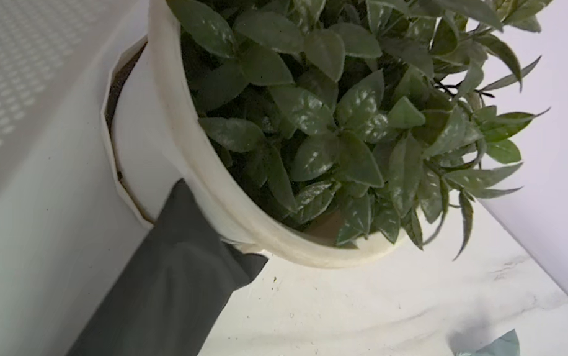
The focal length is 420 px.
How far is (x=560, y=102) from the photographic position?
408 mm

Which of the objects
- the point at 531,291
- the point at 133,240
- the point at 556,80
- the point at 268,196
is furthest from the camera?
the point at 531,291

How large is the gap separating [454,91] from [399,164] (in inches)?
1.90

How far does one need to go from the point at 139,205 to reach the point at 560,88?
0.390 metres

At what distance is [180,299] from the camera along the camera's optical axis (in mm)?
250

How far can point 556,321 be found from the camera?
23.97 inches

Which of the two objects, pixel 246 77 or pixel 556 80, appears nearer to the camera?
pixel 246 77

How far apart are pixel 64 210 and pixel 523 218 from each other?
1.846ft

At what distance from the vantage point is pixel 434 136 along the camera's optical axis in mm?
148

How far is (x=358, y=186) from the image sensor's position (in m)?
0.169

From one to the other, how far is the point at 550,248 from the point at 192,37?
0.640 m

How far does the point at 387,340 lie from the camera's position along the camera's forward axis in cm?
38.9

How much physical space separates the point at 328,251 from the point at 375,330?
0.243 m

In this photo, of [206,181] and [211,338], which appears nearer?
[206,181]

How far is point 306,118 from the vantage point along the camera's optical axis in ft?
0.479

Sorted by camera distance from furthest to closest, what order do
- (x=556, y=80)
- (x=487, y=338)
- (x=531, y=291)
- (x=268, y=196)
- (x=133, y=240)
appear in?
(x=531, y=291), (x=487, y=338), (x=556, y=80), (x=133, y=240), (x=268, y=196)

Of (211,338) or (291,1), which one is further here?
(211,338)

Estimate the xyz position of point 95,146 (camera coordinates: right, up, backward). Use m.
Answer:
(-0.117, 0.018, -0.264)

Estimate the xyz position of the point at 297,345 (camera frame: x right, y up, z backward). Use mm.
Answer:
(11, -123, -329)

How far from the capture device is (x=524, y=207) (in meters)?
0.552

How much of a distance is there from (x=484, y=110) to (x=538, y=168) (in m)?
0.374

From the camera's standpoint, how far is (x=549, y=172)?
485 millimetres

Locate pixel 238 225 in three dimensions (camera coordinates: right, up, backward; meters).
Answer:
(-0.017, -0.017, -0.157)
